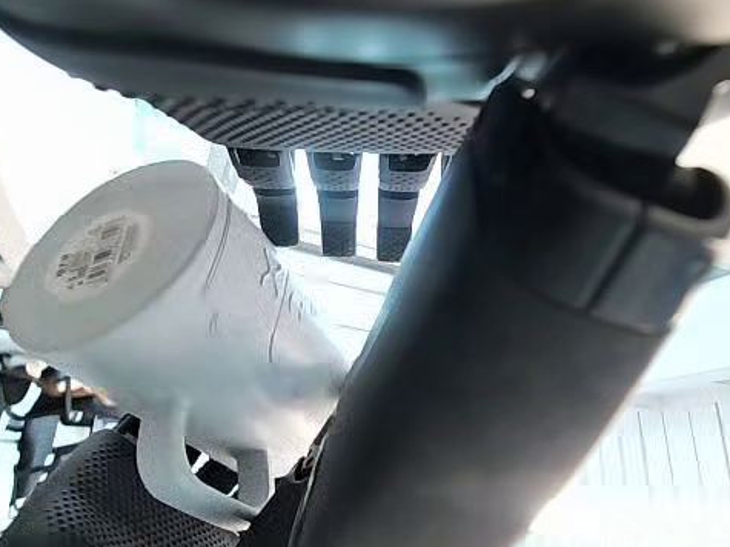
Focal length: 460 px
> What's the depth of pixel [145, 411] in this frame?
~13.7 cm
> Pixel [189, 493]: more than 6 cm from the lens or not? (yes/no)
yes
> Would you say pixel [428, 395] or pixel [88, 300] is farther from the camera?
pixel [88, 300]
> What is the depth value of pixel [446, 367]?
~6.3 cm
